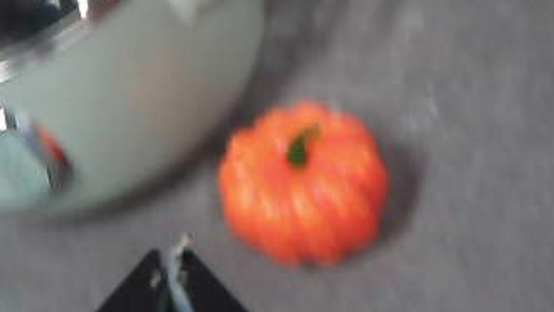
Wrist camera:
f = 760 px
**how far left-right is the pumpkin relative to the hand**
About 0.063 m to the right, I think.

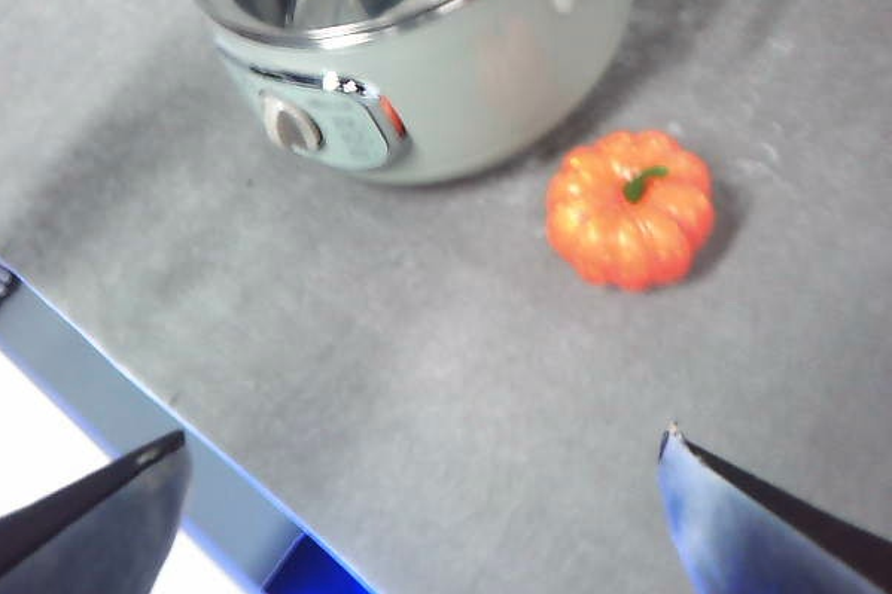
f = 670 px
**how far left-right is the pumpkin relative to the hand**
About 0.100 m to the right, I think.

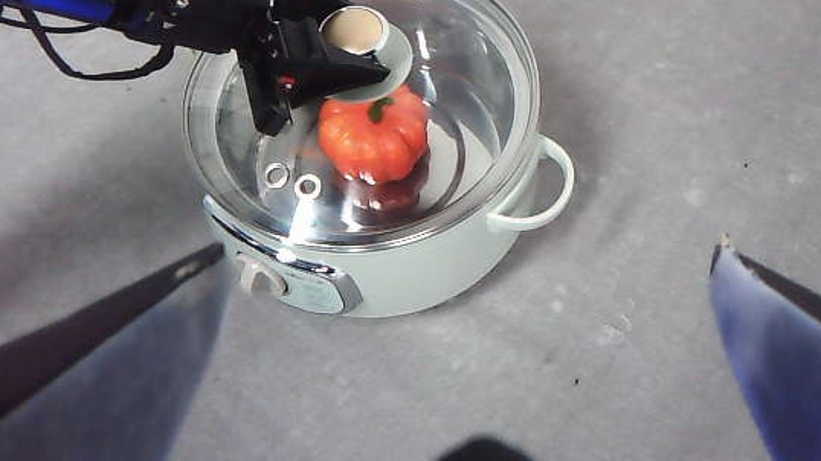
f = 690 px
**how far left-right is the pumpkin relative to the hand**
About 0.070 m to the left, I think.

